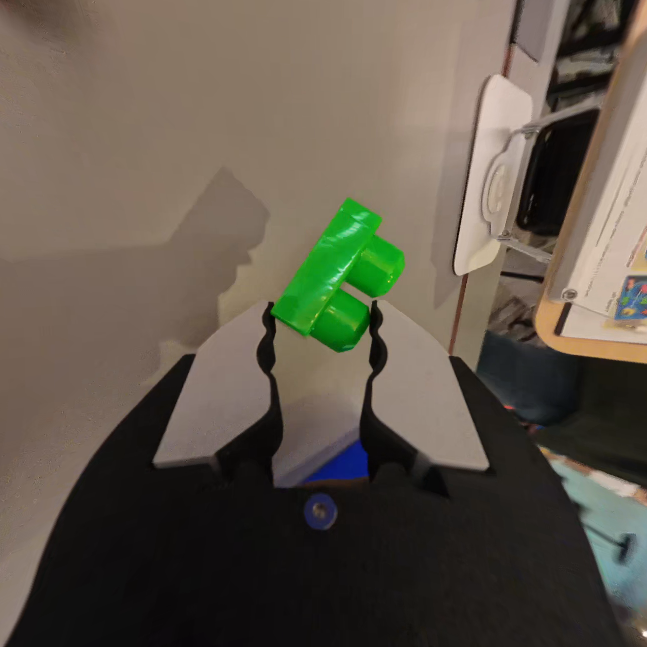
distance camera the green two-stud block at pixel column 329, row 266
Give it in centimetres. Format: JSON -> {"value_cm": 11.6}
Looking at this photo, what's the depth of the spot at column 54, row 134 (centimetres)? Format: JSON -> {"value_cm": 10.6}
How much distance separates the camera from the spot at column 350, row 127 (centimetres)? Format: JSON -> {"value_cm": 19.7}
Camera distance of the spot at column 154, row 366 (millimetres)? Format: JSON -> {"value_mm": 156}
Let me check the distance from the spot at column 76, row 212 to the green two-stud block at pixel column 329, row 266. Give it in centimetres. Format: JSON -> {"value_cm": 11.1}
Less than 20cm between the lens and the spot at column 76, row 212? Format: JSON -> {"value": true}
